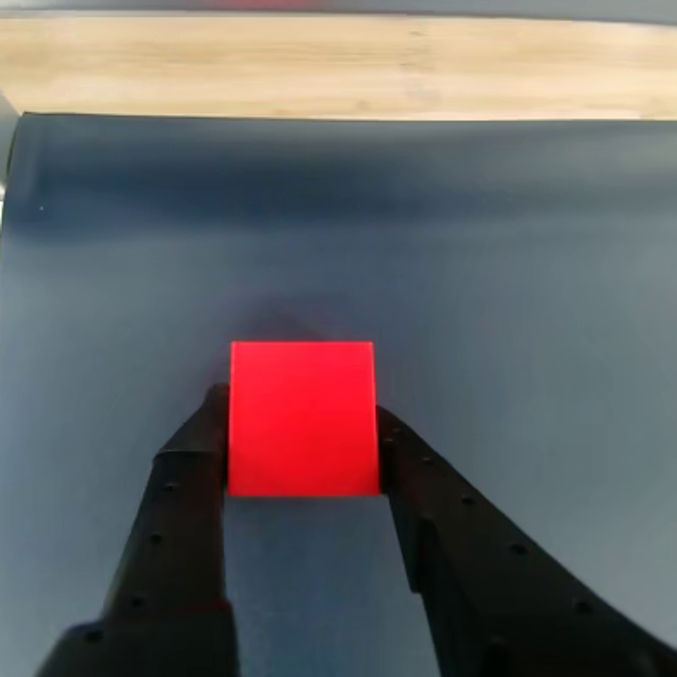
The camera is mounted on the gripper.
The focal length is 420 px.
[request] Grasp planning: width of the red cube?
A) 0.4 inches
B) 1.4 inches
C) 2.5 inches
D) 0.8 inches
[reply] B
[request] How far is the red cube from me, looking through this camera?
A) 2.1 inches
B) 7.8 inches
C) 1.1 inches
D) 4.0 inches
[reply] D
